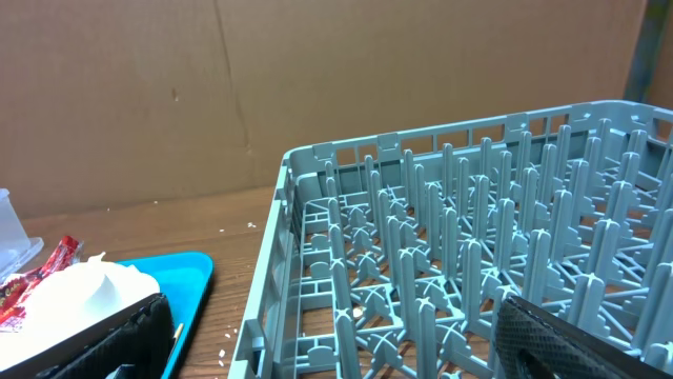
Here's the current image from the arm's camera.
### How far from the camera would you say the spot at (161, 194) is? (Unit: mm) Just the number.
661

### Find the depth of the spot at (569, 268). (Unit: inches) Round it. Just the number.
13

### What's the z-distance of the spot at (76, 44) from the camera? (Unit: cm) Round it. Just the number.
54

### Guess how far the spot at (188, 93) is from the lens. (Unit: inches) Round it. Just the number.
23

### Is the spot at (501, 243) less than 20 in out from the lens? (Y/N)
Y.

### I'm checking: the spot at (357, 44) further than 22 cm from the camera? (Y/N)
Y.

